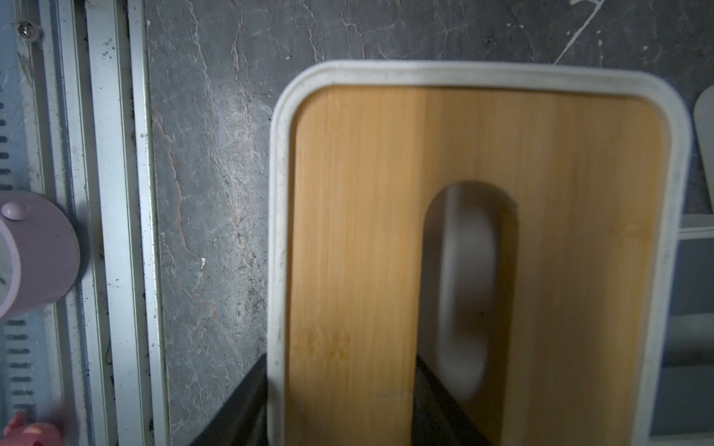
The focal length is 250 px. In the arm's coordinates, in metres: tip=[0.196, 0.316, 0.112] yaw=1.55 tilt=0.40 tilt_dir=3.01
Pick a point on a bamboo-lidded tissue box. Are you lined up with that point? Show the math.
Bamboo-lidded tissue box: at (573, 141)
Where the gripper would land: (345, 366)
Error right in the picture: about 0.062 m
Error up in the picture: about 0.074 m
Picture right, in the arm's axes = (cos(yaw), sin(yaw)) = (cos(1.55), sin(1.55)) = (0.021, 1.000)
Picture up, in the arm's axes = (-sin(yaw), cos(yaw)) = (-1.000, 0.021)
Move = error right * picture right + error up * picture up = 0.062 * (0.021, 1.000) + 0.074 * (-1.000, 0.021) = (-0.073, 0.064) m
Goal = tip + move = (0.196, 0.316) + (-0.073, 0.064) = (0.123, 0.380) m
Distance to move = sqrt((-0.073)^2 + 0.064^2) = 0.097 m
Lined up (within 0.02 m)? 0.097 >= 0.02, so no
